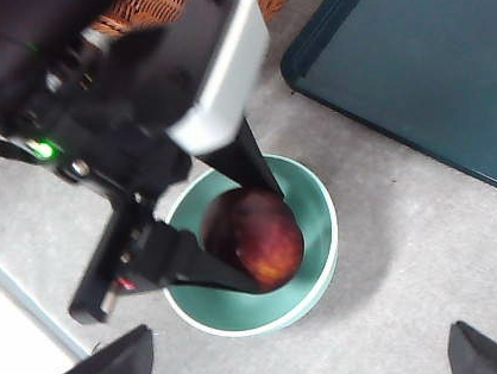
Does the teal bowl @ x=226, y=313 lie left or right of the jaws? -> left
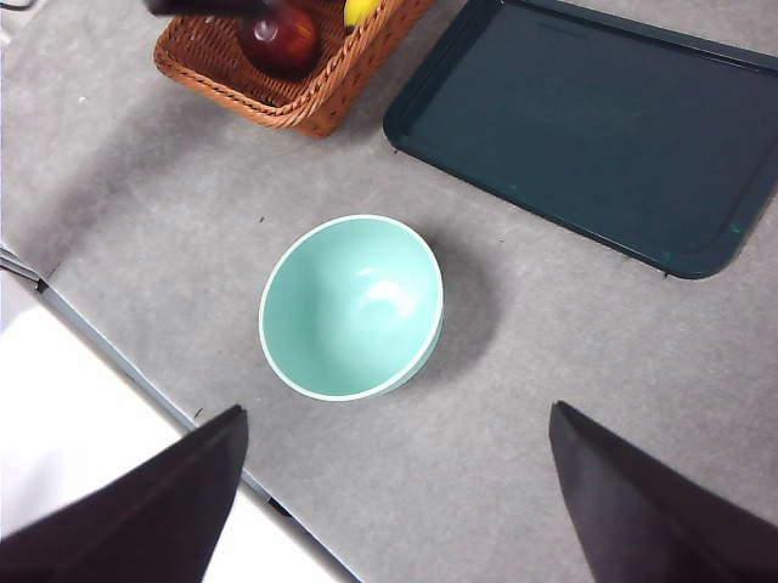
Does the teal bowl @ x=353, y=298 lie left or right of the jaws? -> left
